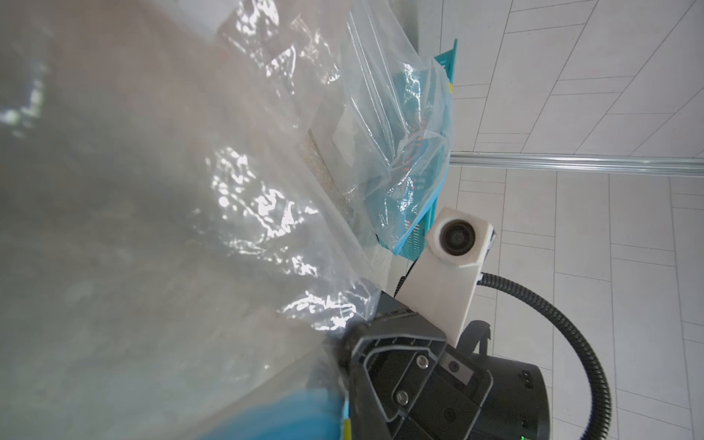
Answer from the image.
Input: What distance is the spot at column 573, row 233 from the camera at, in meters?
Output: about 0.694 meters
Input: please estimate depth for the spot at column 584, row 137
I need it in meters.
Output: about 0.664 meters
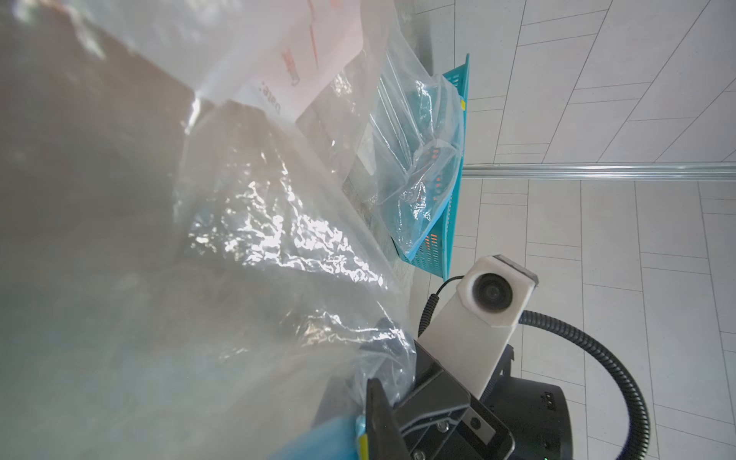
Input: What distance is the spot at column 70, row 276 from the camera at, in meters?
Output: about 0.081 meters
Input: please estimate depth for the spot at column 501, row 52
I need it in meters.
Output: about 0.526 meters
